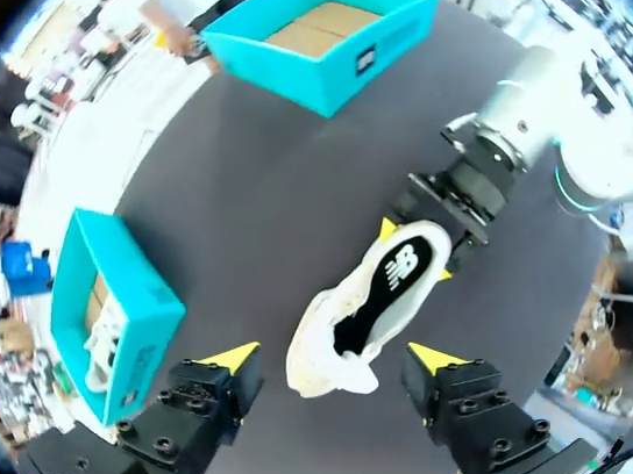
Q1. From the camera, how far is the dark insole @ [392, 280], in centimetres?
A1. approximately 31.0 centimetres

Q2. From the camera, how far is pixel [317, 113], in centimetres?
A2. approximately 39.2 centimetres

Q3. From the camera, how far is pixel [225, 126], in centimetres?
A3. approximately 42.2 centimetres

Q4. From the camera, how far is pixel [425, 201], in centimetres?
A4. approximately 28.3 centimetres

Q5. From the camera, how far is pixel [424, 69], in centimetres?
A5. approximately 37.9 centimetres

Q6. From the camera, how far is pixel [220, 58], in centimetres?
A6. approximately 38.7 centimetres

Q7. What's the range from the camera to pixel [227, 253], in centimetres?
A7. approximately 38.7 centimetres

